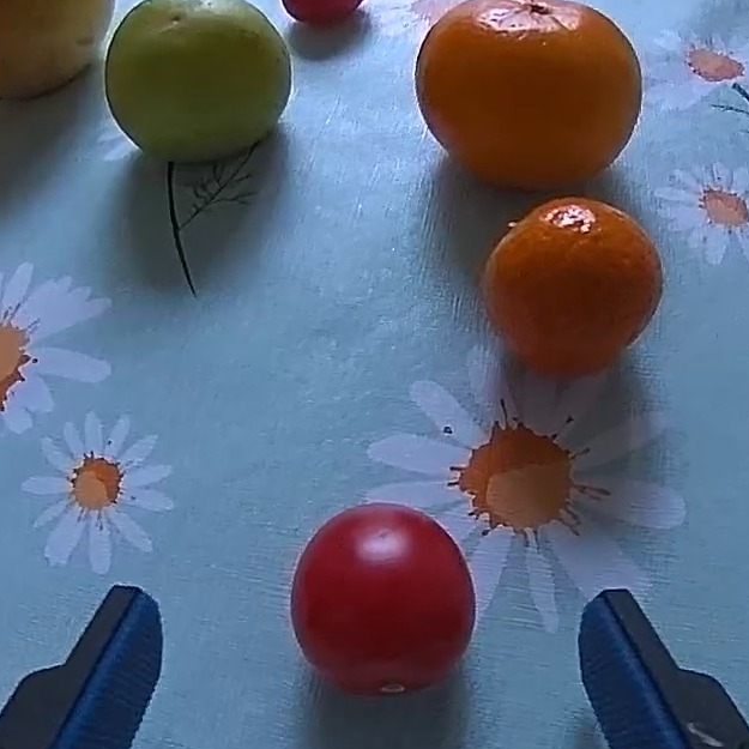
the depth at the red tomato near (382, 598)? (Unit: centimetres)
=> 11.2
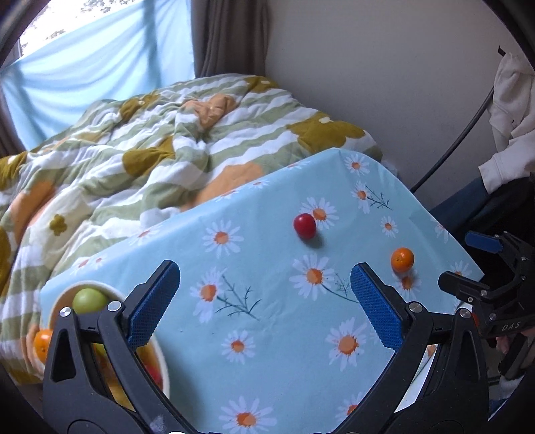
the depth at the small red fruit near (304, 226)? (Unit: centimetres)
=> 26.6
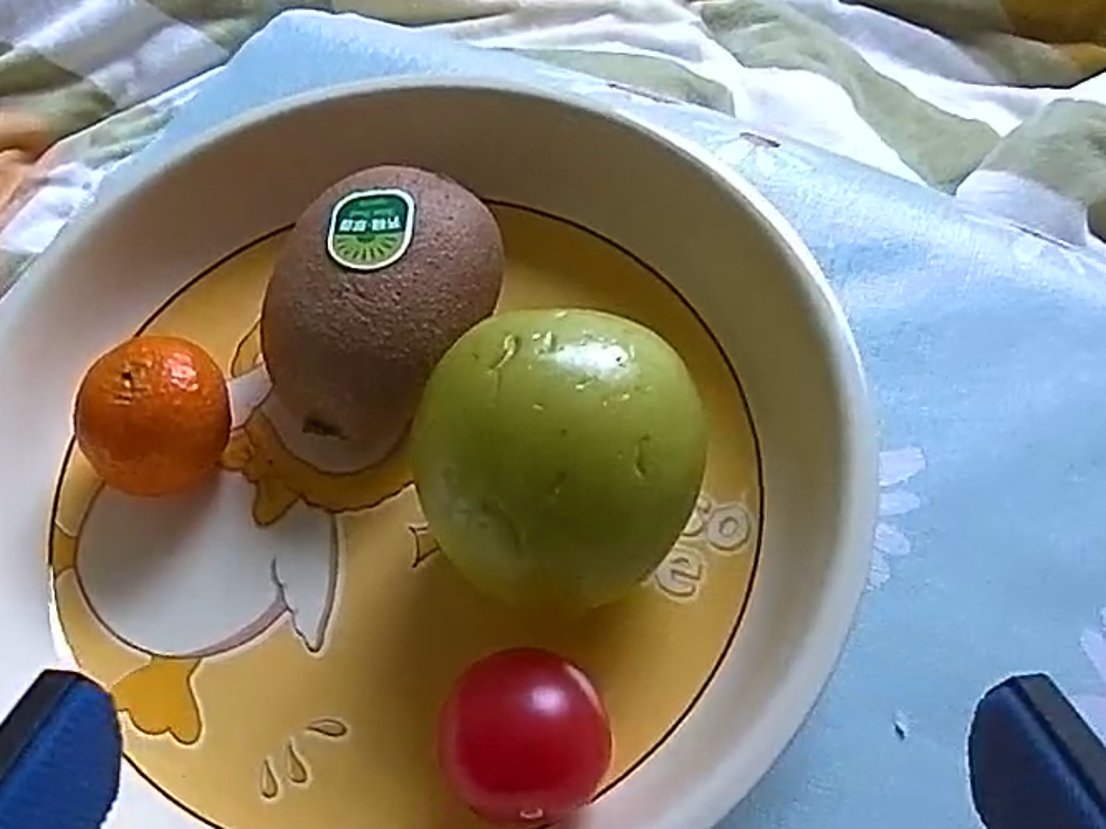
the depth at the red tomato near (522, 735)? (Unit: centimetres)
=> 16.5
